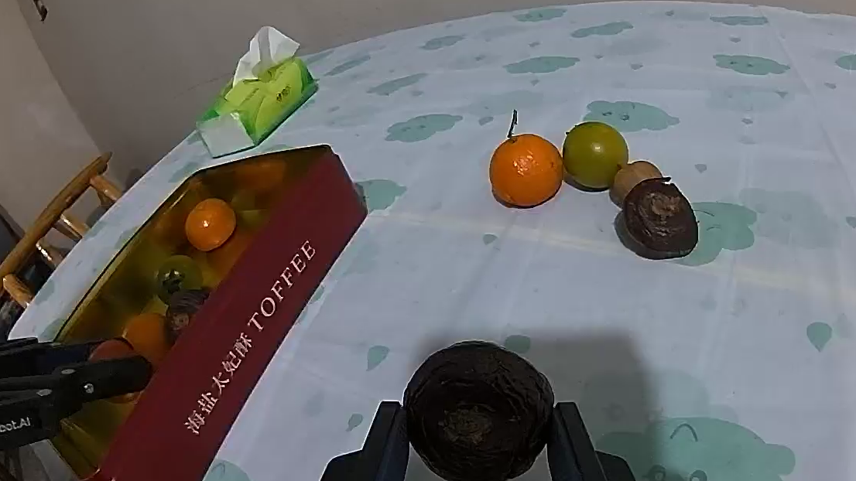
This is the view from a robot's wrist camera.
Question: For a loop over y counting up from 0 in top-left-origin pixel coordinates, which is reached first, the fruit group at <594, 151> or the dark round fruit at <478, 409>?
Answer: the fruit group

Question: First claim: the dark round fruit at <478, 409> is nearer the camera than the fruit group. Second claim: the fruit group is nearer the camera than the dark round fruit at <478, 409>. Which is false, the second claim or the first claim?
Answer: the second claim

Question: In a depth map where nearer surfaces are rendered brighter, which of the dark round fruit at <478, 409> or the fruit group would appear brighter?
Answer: the dark round fruit

